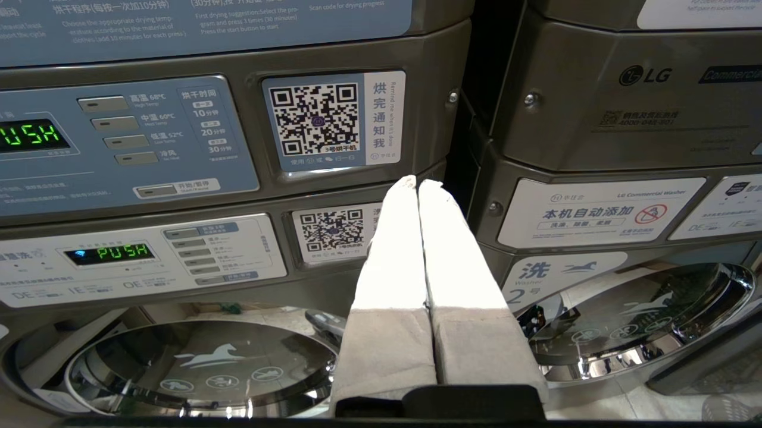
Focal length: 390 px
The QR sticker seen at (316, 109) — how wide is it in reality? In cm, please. 6.1 centimetres.
